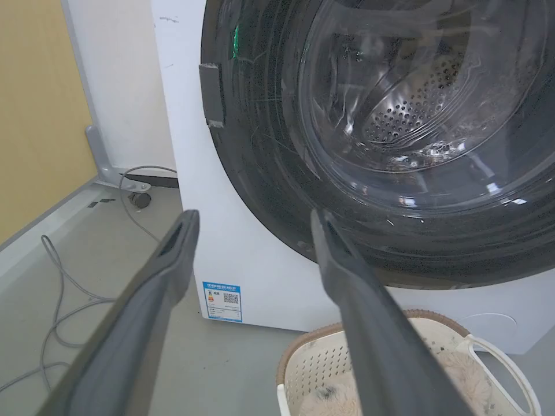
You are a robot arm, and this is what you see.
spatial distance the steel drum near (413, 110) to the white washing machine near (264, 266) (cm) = 30.5
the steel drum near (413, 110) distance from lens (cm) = 35.4
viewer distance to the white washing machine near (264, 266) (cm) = 45.8
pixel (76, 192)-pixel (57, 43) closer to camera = pixel (57, 43)
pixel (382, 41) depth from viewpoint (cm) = 30.6
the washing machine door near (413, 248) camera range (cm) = 37.3
